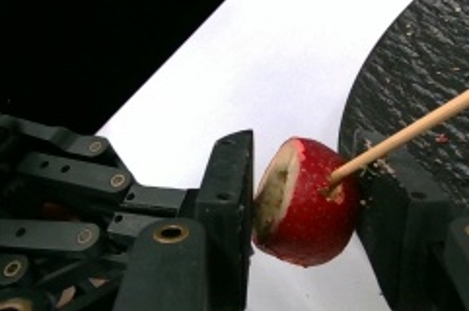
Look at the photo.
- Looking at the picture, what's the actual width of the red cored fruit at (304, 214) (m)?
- 0.021 m
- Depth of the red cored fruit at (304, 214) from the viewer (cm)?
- 8.6 cm
